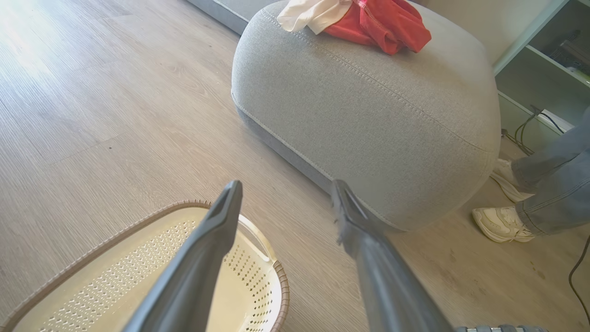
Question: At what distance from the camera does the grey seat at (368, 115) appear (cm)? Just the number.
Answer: 40.0

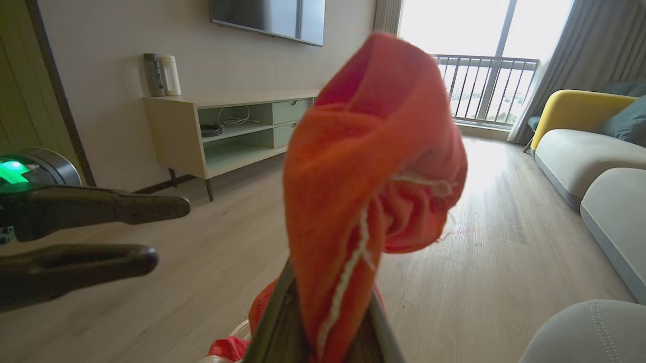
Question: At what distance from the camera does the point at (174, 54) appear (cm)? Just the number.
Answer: 138.3

